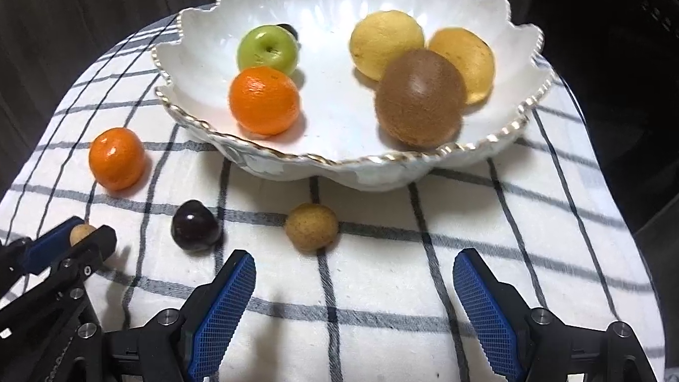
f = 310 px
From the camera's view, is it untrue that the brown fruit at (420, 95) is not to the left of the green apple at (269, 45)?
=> no
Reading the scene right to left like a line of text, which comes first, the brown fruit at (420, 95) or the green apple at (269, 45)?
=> the brown fruit
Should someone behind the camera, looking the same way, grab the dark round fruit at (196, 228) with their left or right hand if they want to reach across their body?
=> right
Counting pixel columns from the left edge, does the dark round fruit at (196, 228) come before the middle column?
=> yes
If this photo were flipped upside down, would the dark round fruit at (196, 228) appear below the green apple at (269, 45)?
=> no
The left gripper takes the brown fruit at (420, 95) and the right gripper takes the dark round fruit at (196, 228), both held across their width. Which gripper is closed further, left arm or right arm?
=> right arm
